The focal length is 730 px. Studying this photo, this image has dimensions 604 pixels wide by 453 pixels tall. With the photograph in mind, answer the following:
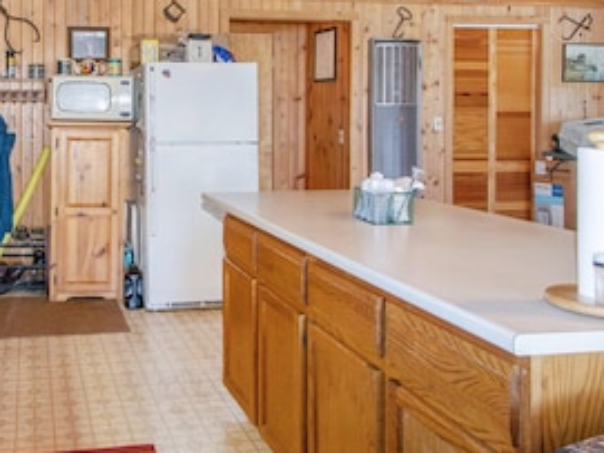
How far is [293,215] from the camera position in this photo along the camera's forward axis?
8.70ft

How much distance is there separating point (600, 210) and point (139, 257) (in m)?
3.73

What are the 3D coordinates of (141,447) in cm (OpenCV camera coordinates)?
(-61, 82, 277)

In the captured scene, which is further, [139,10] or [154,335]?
[139,10]

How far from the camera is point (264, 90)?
628 centimetres

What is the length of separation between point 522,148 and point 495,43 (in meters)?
0.90

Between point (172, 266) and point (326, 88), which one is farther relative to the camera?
point (326, 88)

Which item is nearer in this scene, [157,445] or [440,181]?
[157,445]

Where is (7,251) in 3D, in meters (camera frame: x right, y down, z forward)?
(-1.97, 0.18, 4.67)

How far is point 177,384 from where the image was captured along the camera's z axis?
3.42 metres

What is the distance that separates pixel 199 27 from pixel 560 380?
430 cm

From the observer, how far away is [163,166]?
15.1ft

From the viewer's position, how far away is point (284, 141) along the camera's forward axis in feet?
21.7

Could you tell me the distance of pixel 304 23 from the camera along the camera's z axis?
616 cm

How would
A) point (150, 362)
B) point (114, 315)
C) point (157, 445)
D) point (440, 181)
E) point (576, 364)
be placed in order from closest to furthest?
1. point (576, 364)
2. point (157, 445)
3. point (150, 362)
4. point (114, 315)
5. point (440, 181)

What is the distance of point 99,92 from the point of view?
466cm

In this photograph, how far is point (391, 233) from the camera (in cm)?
236

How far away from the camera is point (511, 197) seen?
21.5 ft

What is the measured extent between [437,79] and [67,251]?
322 cm

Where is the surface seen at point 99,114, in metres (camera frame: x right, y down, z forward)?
(-1.34, -0.73, 4.65)

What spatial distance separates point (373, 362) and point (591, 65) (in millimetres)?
5327

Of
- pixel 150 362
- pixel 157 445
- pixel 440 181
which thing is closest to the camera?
pixel 157 445

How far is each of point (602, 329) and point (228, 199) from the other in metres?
1.80
